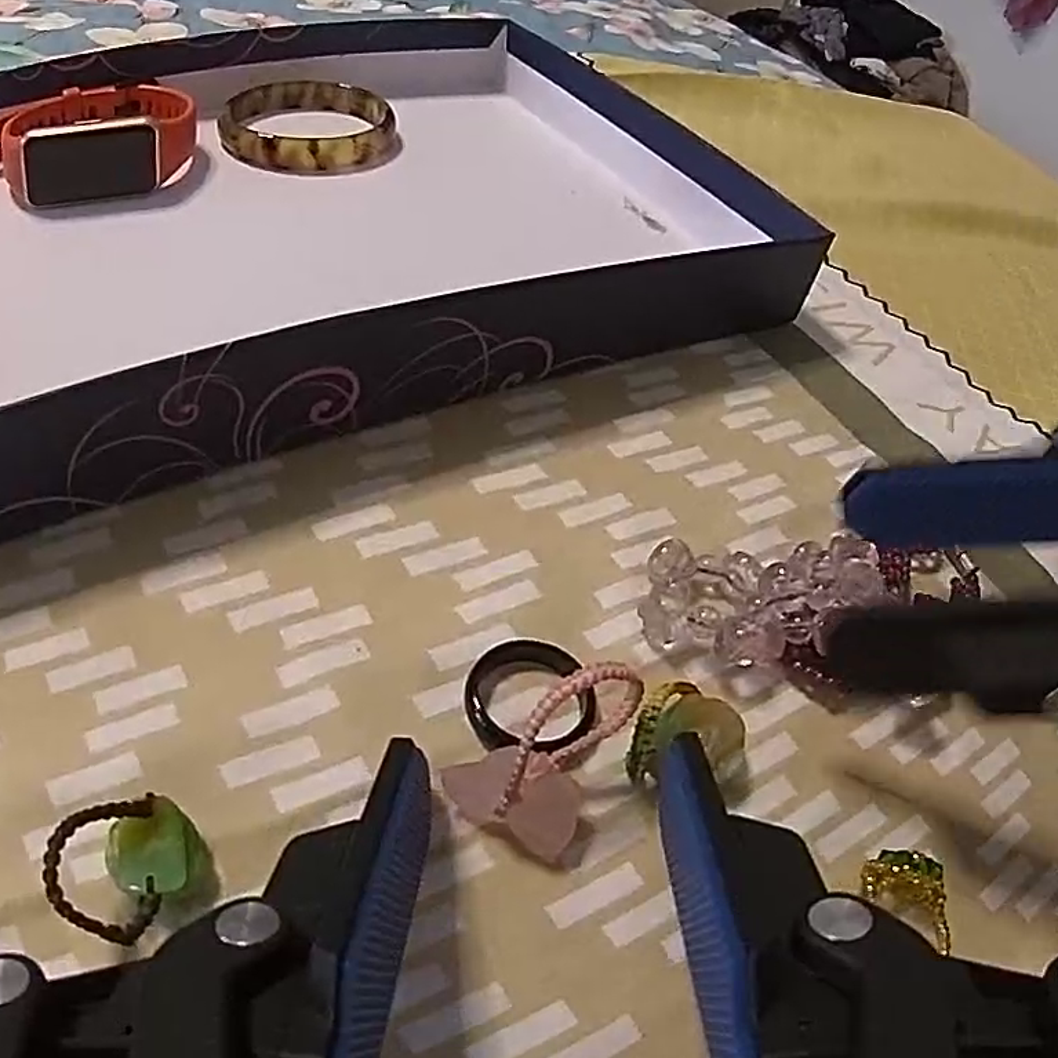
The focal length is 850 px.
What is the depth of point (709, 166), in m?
0.256
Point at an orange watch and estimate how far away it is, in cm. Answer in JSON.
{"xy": [87, 145], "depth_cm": 20.0}
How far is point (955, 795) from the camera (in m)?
0.149
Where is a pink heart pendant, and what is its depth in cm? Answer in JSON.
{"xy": [538, 817], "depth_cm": 12.9}
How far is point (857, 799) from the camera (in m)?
0.145
